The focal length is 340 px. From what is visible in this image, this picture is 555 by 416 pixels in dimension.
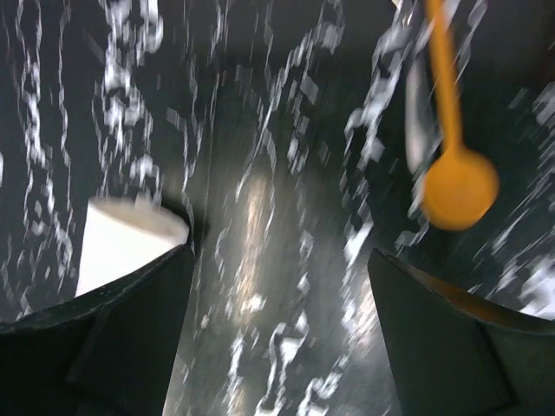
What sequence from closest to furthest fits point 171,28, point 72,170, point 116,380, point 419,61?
point 116,380
point 419,61
point 171,28
point 72,170

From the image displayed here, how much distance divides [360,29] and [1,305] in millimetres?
470

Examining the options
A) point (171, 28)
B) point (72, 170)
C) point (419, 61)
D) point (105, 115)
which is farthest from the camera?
point (72, 170)

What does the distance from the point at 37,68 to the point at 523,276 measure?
1.430 feet

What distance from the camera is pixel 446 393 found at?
0.080 meters

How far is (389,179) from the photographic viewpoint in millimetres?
237

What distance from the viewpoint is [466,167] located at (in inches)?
8.45

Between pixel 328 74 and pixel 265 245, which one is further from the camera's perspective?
pixel 265 245

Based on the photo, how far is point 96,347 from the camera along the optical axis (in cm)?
7.4

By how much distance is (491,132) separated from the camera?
0.213 m

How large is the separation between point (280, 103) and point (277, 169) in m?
0.049

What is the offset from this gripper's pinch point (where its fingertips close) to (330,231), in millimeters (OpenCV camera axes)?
(39, -4, 106)

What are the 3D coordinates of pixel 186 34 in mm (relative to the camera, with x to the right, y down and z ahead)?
(-74, -139, 264)

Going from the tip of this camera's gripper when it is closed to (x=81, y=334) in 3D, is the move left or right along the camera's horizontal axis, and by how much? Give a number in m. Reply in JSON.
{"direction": "left", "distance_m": 0.039}

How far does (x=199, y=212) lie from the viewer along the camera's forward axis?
0.287m

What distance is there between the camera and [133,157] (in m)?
0.298

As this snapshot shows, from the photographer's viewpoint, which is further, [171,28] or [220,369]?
[220,369]

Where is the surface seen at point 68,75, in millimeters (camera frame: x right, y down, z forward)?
(-192, -123, 305)

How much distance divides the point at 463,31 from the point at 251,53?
14.2cm

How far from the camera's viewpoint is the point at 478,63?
209 millimetres

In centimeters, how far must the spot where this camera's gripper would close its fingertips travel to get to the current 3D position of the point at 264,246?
12.6

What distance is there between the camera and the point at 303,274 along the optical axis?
26.8cm

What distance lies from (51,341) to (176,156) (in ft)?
0.789

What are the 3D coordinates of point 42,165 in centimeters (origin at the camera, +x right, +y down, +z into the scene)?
(-23.7, -4.5, 33.3)

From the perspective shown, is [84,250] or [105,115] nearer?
[84,250]

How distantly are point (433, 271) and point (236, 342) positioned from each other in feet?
0.574

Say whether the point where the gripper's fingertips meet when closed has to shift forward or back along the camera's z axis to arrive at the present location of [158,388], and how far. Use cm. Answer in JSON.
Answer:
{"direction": "back", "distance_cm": 3.9}
